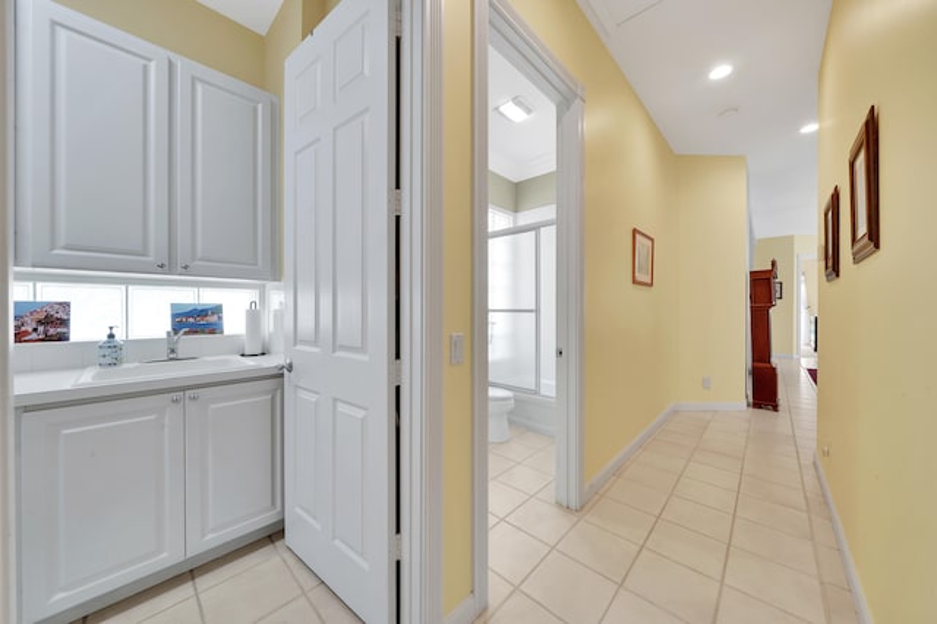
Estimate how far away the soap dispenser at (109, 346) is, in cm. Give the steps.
Endpoints: (110, 325), (110, 367)
True span ≈ 19.7 cm
Span in pixels = 367 - 325 = 42 px
Focal length ≈ 360 px
Depth = focal length · true span / span in pixels = 360 · 19.7 / 42 = 168.9 cm
